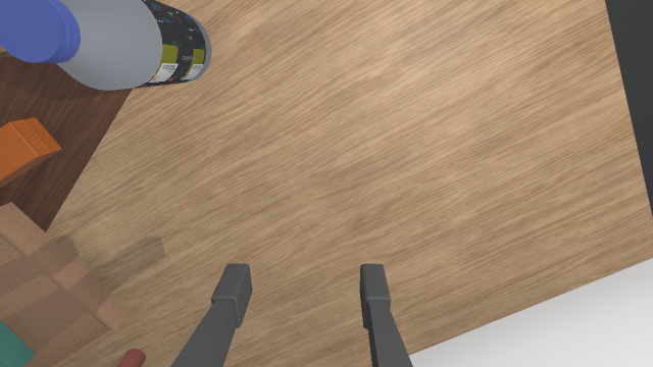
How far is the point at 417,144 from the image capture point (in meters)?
0.32

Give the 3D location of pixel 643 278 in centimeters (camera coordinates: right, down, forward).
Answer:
(37.0, 11.1, 37.7)

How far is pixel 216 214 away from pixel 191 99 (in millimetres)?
121

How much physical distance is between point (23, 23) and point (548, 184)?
42.1 cm

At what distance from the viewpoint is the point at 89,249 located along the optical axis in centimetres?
36.1

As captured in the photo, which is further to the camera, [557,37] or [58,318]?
[58,318]

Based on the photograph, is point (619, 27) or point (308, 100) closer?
point (308, 100)

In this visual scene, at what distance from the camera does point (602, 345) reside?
1.115ft

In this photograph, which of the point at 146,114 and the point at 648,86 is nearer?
the point at 146,114

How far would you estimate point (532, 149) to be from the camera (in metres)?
0.33

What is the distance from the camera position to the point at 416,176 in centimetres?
33.5

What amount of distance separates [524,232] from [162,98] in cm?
40.3

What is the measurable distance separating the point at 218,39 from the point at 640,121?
1.23 meters

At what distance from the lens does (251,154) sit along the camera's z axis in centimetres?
32.5

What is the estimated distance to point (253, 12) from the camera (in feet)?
0.93

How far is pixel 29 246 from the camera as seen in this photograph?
1.086ft

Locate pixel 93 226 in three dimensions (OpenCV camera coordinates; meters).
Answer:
(-0.254, 0.047, 0.352)

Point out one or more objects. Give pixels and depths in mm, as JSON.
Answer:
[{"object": "bottle", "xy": [107, 41], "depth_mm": 169}]
